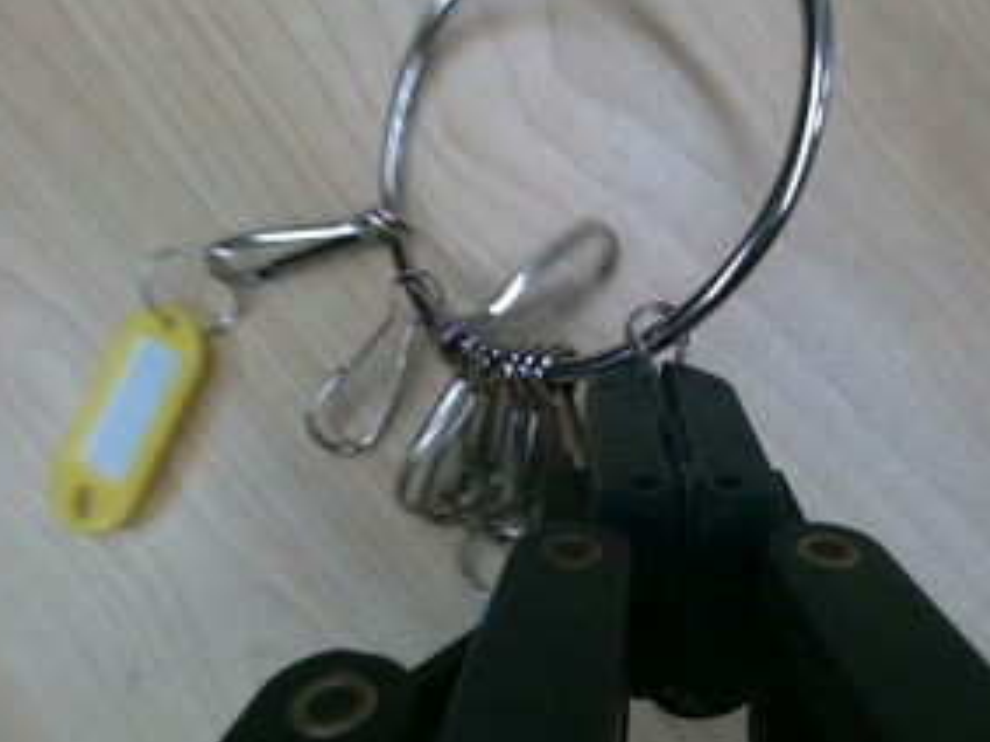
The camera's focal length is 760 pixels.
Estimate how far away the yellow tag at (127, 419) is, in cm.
14.9
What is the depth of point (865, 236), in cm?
14.3
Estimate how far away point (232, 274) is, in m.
0.151
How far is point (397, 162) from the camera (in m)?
0.150
